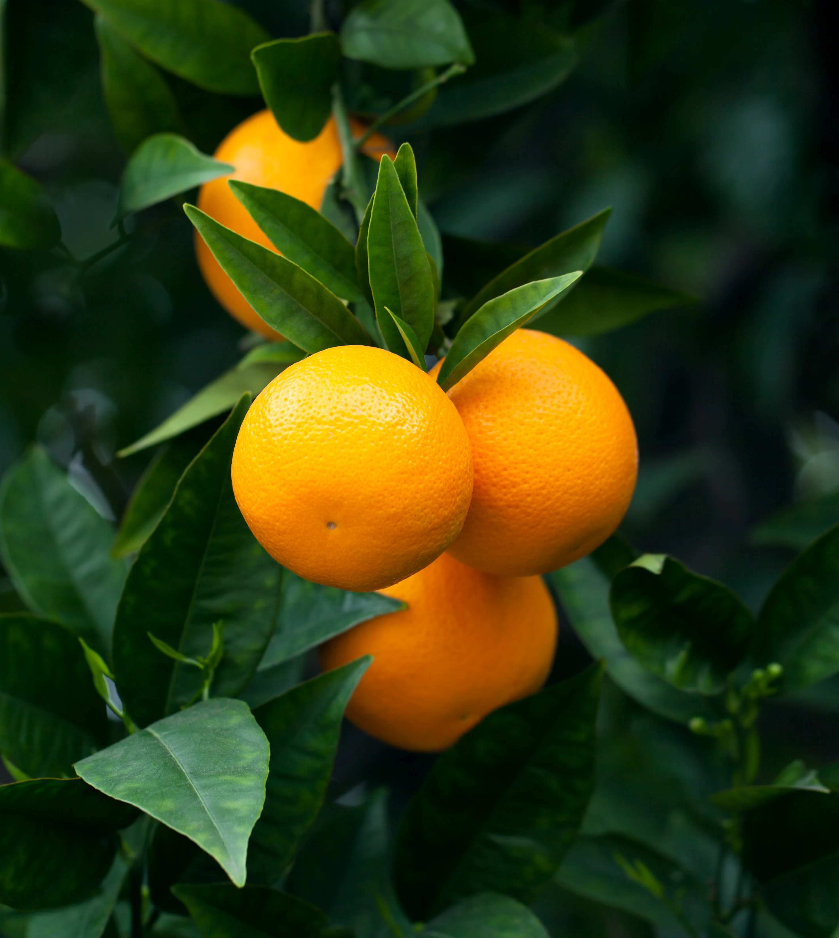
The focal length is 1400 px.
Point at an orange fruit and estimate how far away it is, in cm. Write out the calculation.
Location: (354, 469)
Endpoints: (312, 354), (395, 581)
Size in the image = √((395 - 312)² + (581 - 354)²) = 242 px
Actual size ≈ 6.7 cm
Depth = focal length × actual size / size in the image = 1400 × 6.7 / 242 = 38.8 cm
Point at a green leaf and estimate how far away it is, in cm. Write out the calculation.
Location: (195, 590)
Endpoints: (150, 722), (245, 396)
Size in the image = √((245 - 150)² + (722 - 396)²) = 340 px
Actual size ≈ 11.0 cm
Depth = focal length × actual size / size in the image = 1400 × 11.0 / 340 = 45.3 cm
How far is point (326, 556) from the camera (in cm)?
38.8
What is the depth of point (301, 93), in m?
0.51
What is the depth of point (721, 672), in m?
0.51
